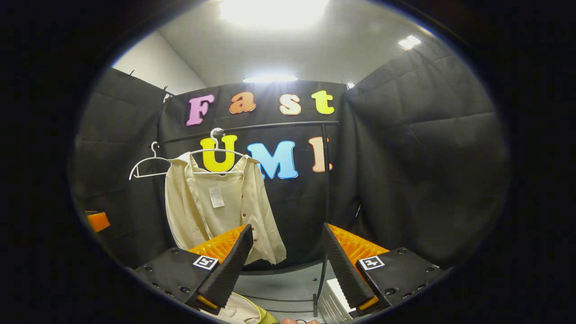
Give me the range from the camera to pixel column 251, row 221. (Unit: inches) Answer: approximately 22.4 in
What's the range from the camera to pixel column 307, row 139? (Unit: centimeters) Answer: approximately 109.7 cm
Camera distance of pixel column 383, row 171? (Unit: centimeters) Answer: approximately 77.8 cm
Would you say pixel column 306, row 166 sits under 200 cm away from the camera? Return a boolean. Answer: true
